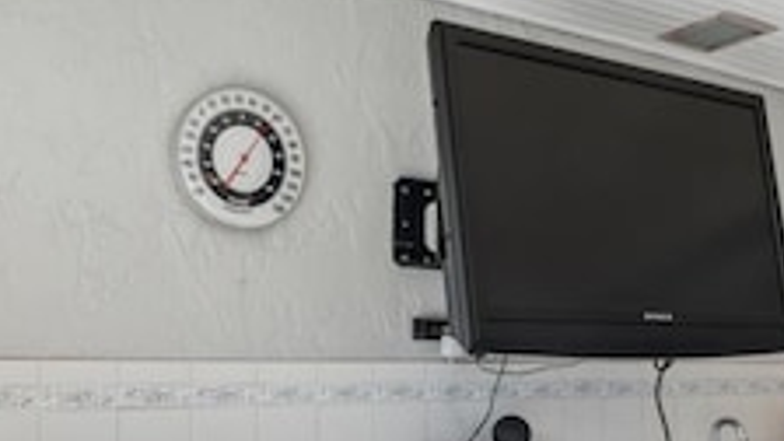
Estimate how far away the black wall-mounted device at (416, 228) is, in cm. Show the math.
Edge pixels: (415, 176), (417, 269)
Real span ≈ 24.2 cm
Span in pixels = √((417 - 415)² + (269 - 176)²) = 93 px
Focal length ≈ 960 px
Depth = focal length · real span / span in pixels = 960 · 24.2 / 93 = 249.8 cm
